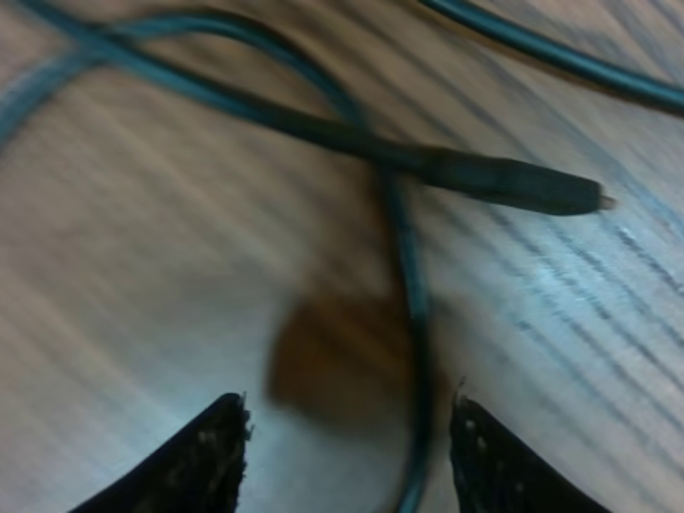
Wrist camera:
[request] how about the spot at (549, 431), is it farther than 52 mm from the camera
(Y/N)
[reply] Y
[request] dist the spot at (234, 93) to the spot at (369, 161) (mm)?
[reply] 34 mm
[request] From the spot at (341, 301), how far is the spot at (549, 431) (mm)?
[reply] 55 mm
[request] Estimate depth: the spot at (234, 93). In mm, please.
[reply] 103 mm
